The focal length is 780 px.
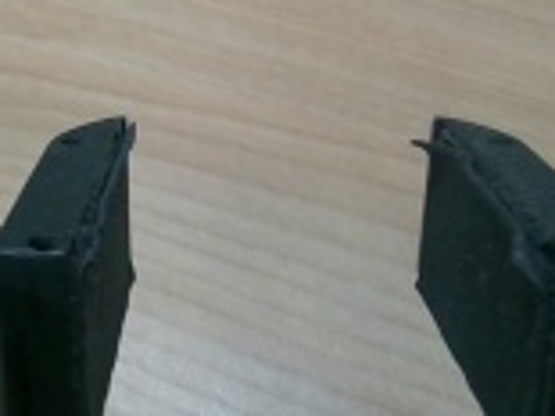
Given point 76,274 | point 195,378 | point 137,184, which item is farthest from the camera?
point 137,184

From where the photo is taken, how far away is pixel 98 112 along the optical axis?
18.5cm

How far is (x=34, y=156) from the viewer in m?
0.179

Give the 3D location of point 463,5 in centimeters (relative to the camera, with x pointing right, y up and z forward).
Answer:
(4.7, 5.2, 19.9)

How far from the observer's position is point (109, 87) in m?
0.189

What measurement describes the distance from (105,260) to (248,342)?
76 mm

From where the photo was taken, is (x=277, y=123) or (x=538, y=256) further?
(x=277, y=123)

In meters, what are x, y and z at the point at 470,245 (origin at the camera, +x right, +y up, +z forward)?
(0.021, -0.004, 0.090)

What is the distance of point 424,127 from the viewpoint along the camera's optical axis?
0.179 meters

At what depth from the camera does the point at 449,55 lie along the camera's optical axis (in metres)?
0.190

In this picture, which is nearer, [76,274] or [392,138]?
[76,274]

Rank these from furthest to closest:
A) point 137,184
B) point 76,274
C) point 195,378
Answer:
point 137,184 > point 195,378 > point 76,274

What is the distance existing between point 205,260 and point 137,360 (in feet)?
0.081

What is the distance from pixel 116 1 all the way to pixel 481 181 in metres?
0.146

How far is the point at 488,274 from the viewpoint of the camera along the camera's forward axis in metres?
0.086

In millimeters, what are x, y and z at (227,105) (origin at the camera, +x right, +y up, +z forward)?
(-12, 25, 185)

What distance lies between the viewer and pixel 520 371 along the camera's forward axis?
0.080 m

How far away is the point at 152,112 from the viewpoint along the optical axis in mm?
185

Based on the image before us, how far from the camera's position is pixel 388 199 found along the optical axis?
170 mm

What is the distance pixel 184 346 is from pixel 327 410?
3.0cm

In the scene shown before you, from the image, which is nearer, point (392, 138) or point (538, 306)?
point (538, 306)

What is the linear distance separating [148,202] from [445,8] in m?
0.091
